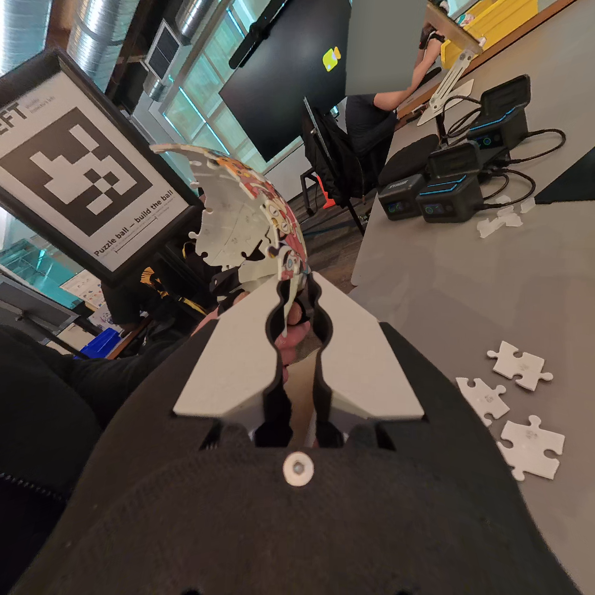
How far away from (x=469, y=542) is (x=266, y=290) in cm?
9.3

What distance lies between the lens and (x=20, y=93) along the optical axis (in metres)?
0.386

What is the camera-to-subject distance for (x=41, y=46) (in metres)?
2.260

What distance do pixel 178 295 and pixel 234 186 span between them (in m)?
1.334

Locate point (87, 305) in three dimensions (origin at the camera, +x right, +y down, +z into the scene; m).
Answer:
(-1.673, 0.060, 1.986)

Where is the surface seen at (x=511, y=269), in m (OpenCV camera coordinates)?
(0.213, -0.028, 0.248)

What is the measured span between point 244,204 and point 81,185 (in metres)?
0.448

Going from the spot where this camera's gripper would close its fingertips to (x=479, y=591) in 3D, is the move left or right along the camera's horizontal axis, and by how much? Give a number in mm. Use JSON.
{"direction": "right", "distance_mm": 26}

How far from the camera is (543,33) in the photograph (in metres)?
0.794

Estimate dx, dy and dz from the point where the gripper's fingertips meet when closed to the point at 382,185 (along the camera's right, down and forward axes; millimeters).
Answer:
(213, -266, 474)

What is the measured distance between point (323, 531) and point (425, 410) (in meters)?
0.038

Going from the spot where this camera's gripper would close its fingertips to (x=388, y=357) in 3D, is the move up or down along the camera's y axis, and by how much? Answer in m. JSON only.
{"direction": "down", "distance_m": 0.034}

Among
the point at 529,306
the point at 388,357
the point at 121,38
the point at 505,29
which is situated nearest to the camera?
the point at 388,357

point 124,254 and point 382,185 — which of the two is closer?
point 124,254

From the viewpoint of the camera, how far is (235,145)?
191.32 inches

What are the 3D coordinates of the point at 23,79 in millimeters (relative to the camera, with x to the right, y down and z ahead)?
(-422, -336, 384)

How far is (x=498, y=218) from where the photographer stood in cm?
31.8

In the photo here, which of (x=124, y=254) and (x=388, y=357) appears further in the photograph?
(x=124, y=254)

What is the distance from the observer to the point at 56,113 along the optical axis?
1.342 ft

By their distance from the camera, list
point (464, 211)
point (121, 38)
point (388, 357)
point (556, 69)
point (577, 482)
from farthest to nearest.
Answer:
point (121, 38)
point (556, 69)
point (464, 211)
point (577, 482)
point (388, 357)

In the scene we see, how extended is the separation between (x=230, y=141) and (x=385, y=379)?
5.787m

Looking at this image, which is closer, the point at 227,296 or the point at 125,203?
the point at 227,296

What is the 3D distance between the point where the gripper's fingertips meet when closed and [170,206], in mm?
470

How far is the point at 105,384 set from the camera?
0.319 metres

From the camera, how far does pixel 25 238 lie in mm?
4006

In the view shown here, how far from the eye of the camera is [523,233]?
284 millimetres

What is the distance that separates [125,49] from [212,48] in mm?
1249
